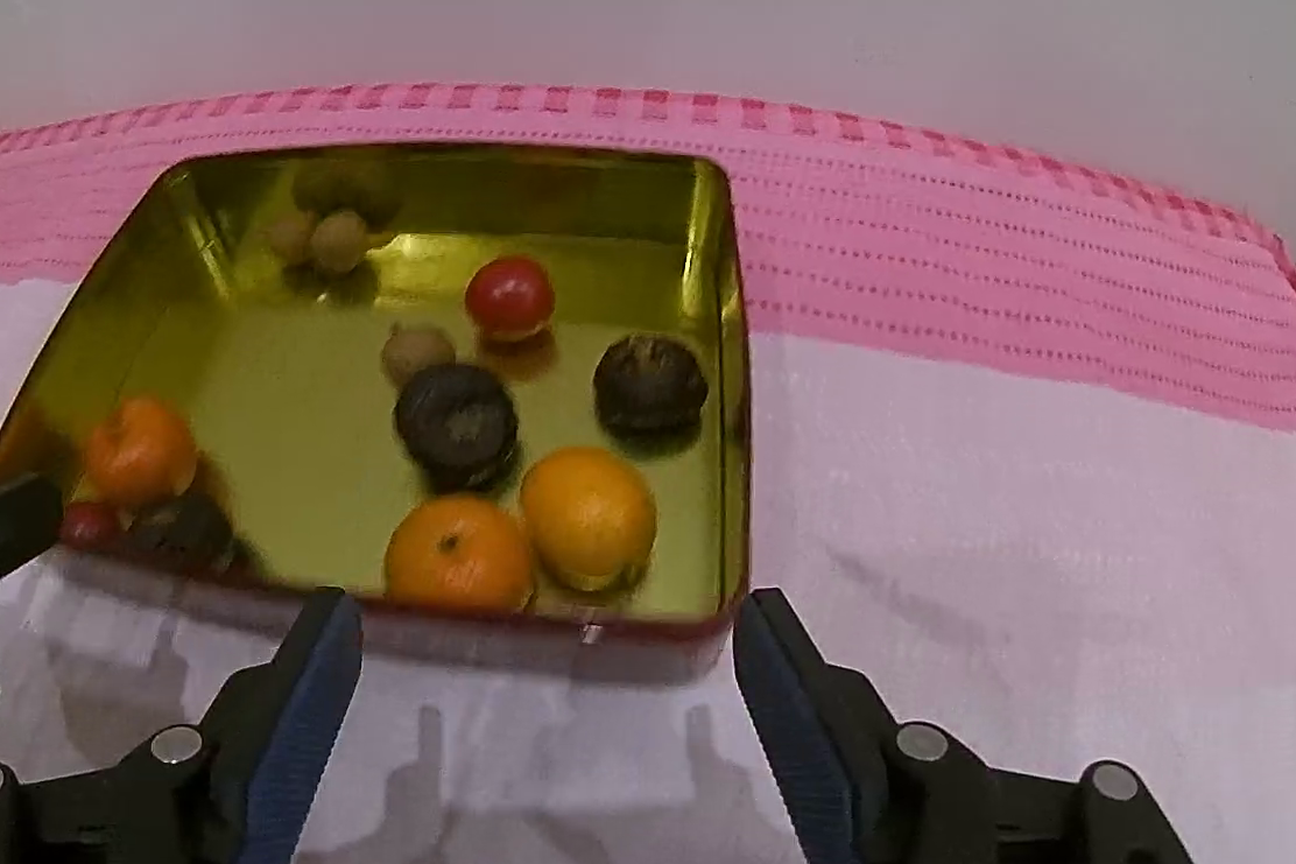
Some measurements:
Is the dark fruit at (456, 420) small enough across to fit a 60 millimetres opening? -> Yes
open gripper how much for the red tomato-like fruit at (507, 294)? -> Approximately 30 millimetres.
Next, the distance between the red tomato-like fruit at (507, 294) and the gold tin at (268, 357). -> I'd say 100 millimetres.
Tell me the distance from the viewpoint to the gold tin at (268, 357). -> Looks like 267 millimetres.
